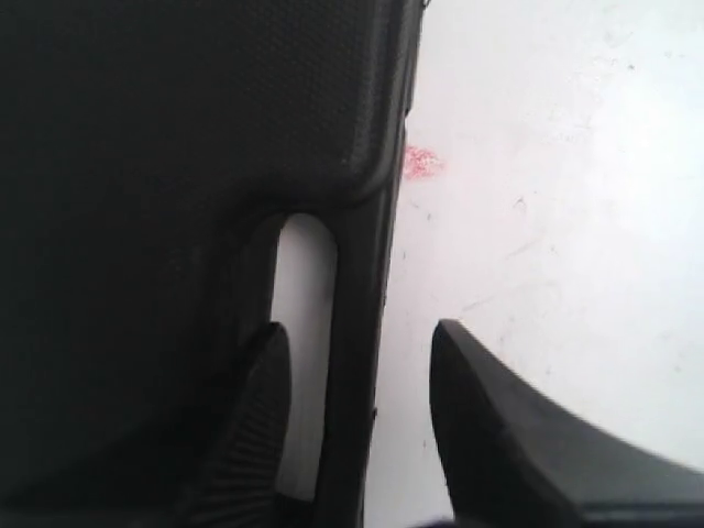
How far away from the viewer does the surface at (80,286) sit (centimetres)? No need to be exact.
14 centimetres.
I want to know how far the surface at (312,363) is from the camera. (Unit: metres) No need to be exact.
0.19 metres.
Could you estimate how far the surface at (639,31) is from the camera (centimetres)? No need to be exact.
17 centimetres.
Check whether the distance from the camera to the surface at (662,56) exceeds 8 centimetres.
Yes.
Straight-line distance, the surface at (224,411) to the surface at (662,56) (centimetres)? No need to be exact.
17 centimetres.
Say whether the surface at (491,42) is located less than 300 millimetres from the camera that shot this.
Yes.
